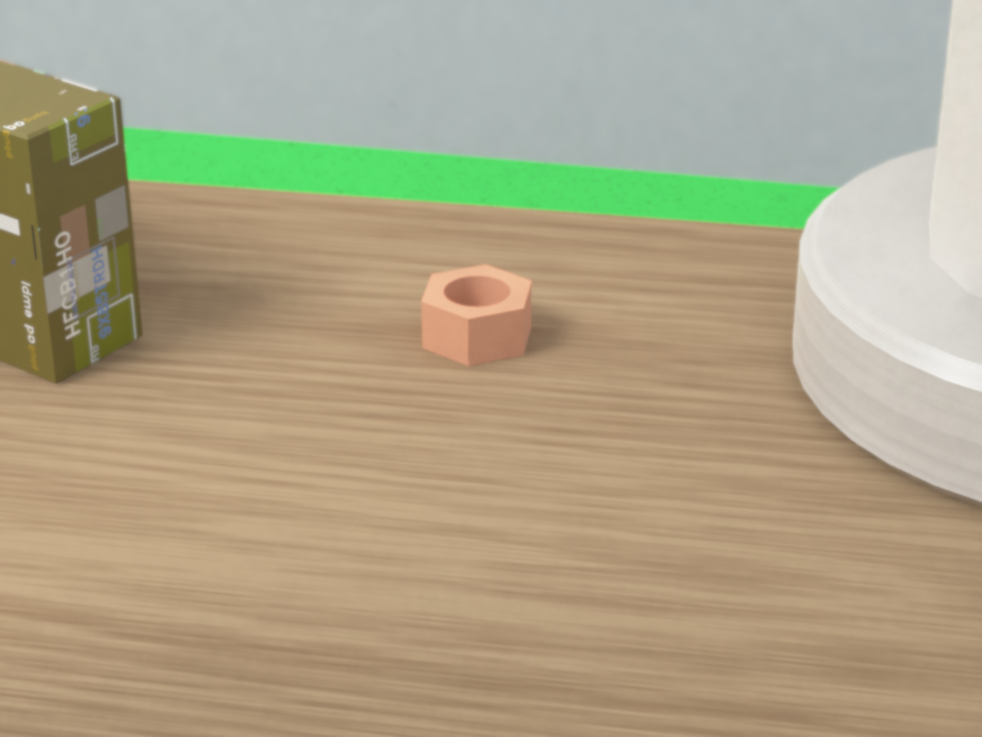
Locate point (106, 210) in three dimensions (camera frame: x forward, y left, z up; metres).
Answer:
(0.534, 0.093, 0.038)

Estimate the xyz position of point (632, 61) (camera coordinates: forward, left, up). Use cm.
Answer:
(95.9, -6.2, 13.4)

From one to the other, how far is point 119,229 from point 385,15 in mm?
452

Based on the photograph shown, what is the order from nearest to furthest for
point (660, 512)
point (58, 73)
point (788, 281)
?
point (660, 512) < point (788, 281) < point (58, 73)

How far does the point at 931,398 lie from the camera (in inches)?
18.97

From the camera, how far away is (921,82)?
36.88 inches

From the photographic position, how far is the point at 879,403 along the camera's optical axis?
49.5cm

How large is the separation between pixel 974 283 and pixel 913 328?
0.023m

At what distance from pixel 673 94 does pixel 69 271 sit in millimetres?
480

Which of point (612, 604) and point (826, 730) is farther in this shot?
point (612, 604)

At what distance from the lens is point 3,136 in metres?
0.510

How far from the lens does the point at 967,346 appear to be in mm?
482

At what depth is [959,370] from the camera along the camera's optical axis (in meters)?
0.476

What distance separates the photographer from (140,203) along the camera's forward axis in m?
0.628

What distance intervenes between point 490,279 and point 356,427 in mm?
61

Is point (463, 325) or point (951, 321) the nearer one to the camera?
point (951, 321)

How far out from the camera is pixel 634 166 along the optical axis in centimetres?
98.4
